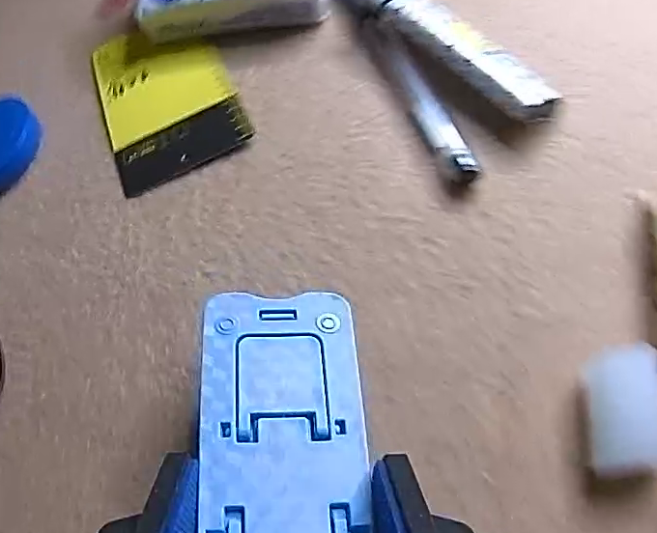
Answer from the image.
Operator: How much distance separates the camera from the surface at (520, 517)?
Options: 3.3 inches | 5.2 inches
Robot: 5.2 inches
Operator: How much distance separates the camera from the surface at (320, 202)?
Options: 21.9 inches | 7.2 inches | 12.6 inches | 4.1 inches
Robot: 7.2 inches
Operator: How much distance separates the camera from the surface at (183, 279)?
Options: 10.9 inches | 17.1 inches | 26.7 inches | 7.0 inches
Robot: 7.0 inches
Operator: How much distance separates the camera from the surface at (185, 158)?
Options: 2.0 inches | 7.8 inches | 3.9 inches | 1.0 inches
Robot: 7.8 inches
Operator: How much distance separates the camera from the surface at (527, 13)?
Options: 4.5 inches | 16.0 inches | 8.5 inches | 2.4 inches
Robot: 8.5 inches
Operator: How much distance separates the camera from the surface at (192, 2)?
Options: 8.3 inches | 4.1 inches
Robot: 8.3 inches
